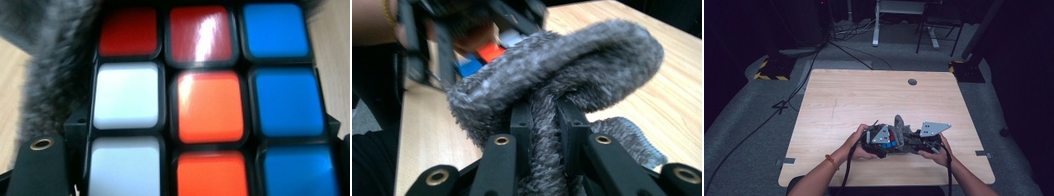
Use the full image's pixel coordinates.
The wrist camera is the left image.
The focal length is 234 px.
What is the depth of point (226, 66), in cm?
7.2
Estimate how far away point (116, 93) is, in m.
0.072
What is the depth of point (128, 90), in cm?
7.2
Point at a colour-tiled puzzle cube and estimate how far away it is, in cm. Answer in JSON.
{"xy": [204, 115], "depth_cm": 7.0}
